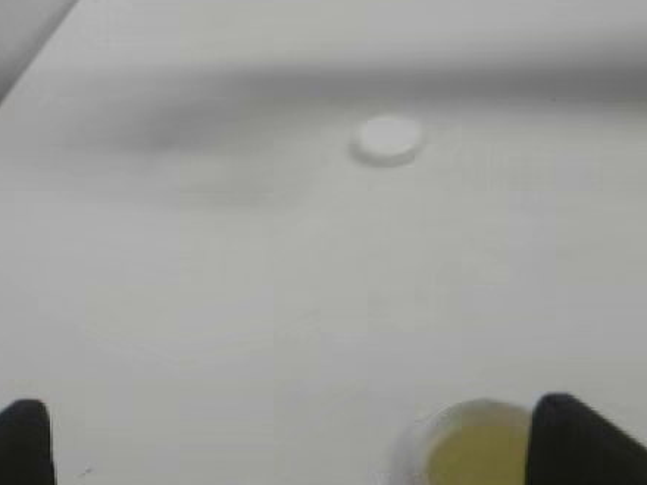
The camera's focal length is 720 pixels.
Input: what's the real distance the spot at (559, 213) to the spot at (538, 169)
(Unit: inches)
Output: 1.4
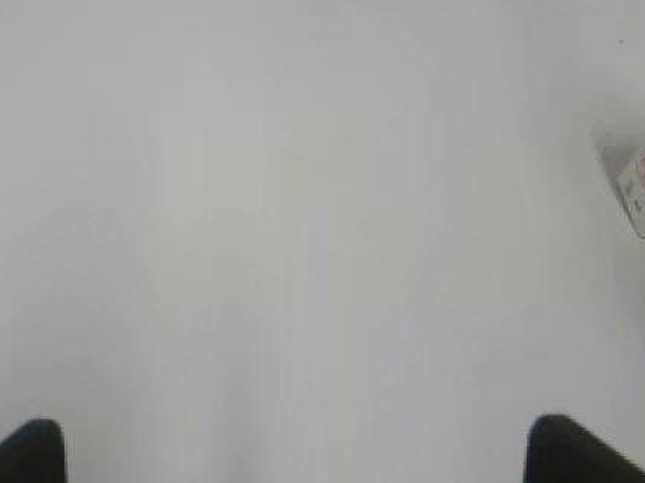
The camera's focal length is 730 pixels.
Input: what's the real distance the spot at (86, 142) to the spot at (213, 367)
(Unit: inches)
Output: 6.7
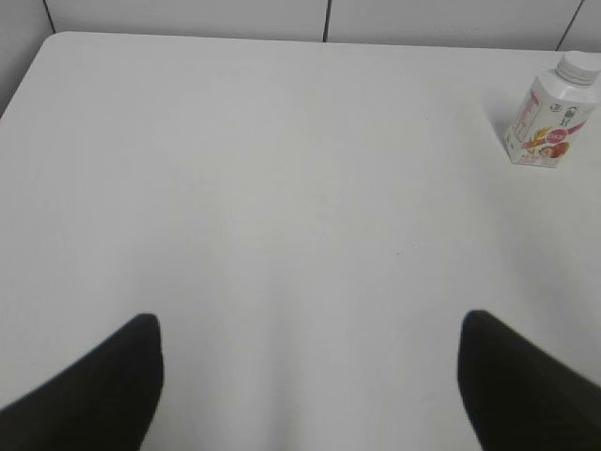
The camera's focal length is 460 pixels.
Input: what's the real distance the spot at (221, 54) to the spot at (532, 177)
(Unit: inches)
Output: 15.0
